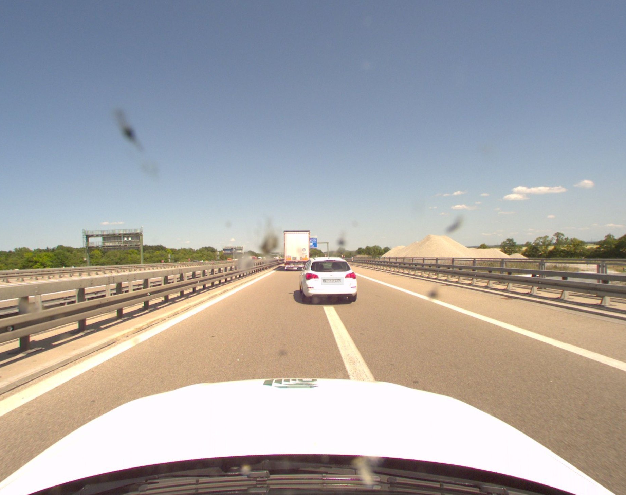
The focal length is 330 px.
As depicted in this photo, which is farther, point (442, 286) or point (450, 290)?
point (442, 286)

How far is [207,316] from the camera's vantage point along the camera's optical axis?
27.2ft

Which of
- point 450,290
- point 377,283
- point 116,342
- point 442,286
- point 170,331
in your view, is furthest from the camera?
point 377,283

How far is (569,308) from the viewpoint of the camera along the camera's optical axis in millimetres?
9344

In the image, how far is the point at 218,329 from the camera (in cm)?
673

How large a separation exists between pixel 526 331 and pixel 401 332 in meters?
2.39

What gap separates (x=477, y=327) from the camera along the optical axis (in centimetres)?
701

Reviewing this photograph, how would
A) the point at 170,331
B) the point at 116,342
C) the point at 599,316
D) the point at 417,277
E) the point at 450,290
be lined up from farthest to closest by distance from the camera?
the point at 417,277 > the point at 450,290 > the point at 599,316 > the point at 170,331 > the point at 116,342

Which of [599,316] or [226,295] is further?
[226,295]

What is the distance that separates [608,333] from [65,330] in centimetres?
1047

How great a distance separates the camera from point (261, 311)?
29.2 ft

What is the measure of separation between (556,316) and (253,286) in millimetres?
12196

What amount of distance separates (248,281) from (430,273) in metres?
11.4

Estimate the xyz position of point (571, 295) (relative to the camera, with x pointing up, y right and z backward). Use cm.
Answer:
(-149, 810, -1111)

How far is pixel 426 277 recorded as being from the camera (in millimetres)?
20734

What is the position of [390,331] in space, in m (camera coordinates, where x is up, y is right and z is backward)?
(-1.64, 1.50, -6.62)

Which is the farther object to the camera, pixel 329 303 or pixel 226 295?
pixel 226 295

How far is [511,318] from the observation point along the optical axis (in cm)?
812

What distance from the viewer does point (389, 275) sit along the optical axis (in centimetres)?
2455

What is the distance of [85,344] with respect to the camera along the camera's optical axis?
5208 mm

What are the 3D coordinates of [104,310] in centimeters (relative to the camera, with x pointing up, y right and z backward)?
(-123, -413, -615)

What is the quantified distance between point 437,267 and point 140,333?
55.1ft

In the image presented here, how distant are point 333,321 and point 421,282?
11.5m
